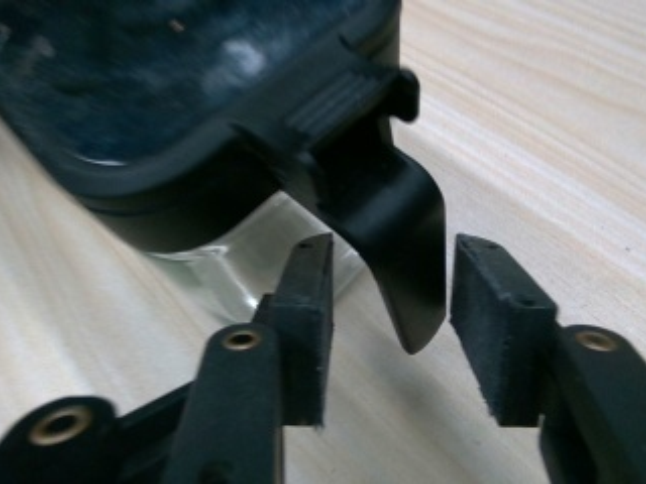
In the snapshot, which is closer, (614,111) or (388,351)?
(388,351)

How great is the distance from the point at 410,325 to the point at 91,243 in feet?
0.45

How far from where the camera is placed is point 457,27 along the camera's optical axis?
20.3 centimetres

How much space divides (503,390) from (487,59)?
165mm

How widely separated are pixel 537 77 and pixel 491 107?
0.03m

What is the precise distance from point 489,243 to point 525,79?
0.12 metres

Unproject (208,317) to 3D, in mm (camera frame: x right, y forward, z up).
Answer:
(-38, 150, -25)

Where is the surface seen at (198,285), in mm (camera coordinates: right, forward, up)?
(-43, 157, -15)

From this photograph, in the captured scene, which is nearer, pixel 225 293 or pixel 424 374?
pixel 424 374

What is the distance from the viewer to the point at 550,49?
187 mm

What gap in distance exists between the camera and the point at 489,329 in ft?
0.25

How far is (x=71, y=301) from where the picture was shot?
16.2 centimetres

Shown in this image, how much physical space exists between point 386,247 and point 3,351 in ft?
0.49

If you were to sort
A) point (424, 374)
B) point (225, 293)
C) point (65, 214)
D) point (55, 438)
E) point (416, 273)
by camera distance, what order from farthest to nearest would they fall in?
1. point (65, 214)
2. point (225, 293)
3. point (424, 374)
4. point (416, 273)
5. point (55, 438)

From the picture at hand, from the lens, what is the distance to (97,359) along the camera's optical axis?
0.15 metres

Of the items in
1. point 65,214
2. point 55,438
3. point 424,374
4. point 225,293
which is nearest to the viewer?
point 55,438

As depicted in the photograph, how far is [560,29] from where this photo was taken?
0.632ft

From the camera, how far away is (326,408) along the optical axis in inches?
5.11

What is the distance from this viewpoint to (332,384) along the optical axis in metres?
0.13

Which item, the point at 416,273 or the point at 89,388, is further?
the point at 89,388

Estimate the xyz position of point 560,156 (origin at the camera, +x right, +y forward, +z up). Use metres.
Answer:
(0.090, 0.160, 0.033)

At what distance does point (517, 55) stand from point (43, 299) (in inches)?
8.44

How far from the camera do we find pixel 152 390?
141 mm
